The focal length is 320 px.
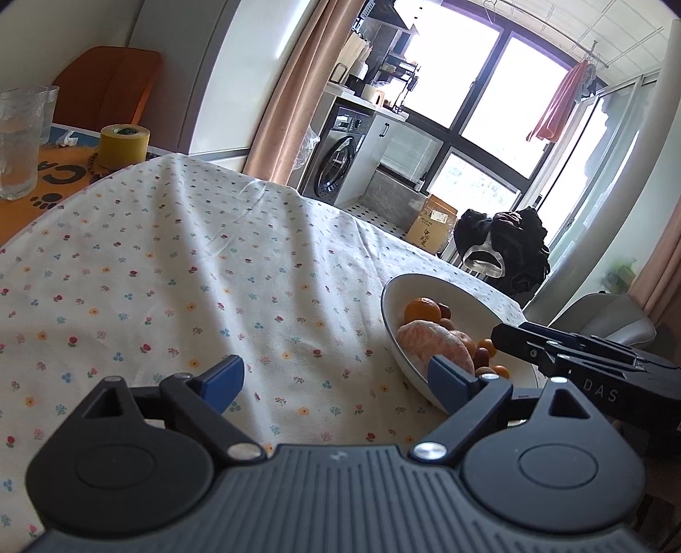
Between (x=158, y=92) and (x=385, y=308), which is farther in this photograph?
(x=158, y=92)

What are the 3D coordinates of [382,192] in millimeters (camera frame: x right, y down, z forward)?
(418, -833, 2813)

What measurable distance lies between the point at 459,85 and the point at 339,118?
5.047ft

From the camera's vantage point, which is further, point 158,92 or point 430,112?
point 430,112

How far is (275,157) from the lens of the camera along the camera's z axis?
1.176 m

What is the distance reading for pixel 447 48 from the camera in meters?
2.136

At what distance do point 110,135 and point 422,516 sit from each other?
505 millimetres

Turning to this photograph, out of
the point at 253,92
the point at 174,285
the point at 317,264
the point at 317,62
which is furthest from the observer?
the point at 317,62

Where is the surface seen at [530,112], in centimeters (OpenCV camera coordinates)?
(162.5, -143.2, 199.5)

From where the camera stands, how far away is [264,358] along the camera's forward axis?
0.234 metres

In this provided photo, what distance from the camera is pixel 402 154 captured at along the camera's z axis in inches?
107.03

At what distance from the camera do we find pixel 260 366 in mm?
225

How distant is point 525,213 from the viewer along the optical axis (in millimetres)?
1145

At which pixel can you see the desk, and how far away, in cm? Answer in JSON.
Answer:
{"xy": [170, 272], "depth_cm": 25.2}

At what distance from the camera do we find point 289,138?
1190mm

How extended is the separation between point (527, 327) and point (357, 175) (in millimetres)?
2352

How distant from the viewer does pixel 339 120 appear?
156.7cm

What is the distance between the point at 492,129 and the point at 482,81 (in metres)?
0.458
